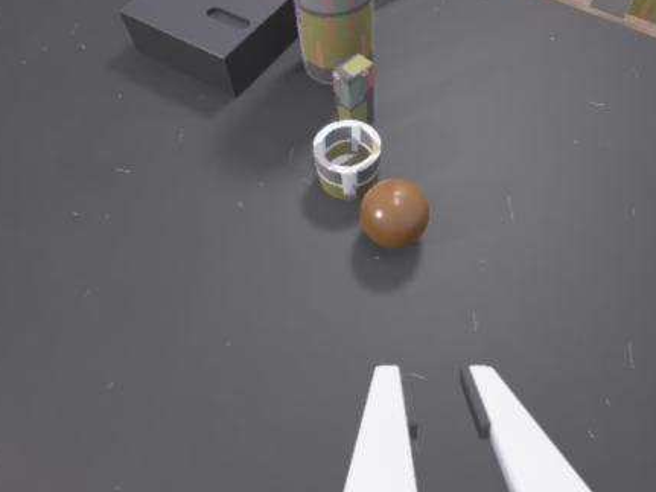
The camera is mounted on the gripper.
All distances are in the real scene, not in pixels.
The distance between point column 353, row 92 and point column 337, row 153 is 0.04 metres.
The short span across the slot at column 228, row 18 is 0.01 metres.
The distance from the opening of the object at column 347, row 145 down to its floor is 0.03 metres.
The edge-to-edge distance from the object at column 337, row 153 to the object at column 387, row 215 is 0.01 metres.
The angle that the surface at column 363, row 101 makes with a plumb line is 0°.
